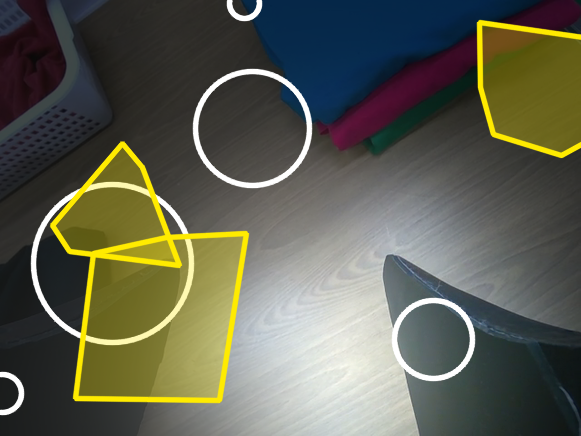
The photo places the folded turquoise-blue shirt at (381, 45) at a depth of 11.3 inches.
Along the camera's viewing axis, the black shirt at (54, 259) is 15.0 inches out.
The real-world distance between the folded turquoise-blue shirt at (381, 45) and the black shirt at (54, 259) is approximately 15.2 inches.
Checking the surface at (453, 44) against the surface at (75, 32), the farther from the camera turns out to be the surface at (75, 32).
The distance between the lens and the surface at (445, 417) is 3.6 inches.
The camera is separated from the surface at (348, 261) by 13.8 inches.
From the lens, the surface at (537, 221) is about 12.4 inches away.
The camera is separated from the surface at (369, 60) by 11.3 inches.
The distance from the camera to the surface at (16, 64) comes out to 16.8 inches.
